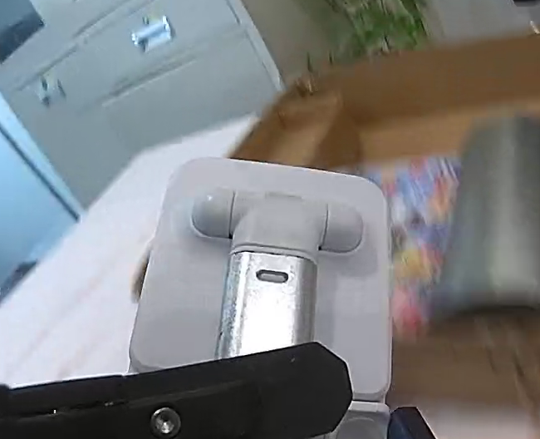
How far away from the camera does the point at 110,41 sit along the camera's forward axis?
1.007 meters

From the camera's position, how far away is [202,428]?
77 millimetres

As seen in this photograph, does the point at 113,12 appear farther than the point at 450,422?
Yes

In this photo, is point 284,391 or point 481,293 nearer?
point 284,391

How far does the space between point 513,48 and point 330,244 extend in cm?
41.1

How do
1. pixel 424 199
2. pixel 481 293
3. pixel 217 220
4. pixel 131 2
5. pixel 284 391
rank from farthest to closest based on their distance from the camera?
1. pixel 131 2
2. pixel 424 199
3. pixel 481 293
4. pixel 217 220
5. pixel 284 391

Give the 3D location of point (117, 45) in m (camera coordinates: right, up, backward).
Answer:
(-0.317, 0.375, -1.008)

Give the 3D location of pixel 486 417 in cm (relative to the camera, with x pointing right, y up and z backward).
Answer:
(11.7, -10.2, -24.0)

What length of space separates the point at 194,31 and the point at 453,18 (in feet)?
1.854

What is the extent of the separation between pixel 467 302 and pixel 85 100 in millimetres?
1110

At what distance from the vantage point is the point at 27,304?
61.5cm

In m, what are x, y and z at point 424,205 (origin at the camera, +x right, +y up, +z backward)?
(0.108, 0.011, -0.348)

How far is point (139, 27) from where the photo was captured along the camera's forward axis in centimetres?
95.8

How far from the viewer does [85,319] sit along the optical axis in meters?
0.511

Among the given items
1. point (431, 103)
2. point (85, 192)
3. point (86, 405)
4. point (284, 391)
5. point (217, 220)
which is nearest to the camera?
point (86, 405)

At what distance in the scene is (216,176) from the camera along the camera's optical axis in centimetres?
13.3

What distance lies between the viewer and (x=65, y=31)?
1.033 m

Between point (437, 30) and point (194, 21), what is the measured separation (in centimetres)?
54.2

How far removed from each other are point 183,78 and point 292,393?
3.223 ft

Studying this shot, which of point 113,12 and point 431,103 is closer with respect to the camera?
point 431,103

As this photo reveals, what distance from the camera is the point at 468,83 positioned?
0.474 m

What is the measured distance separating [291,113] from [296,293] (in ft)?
1.456

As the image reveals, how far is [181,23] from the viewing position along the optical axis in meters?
0.918
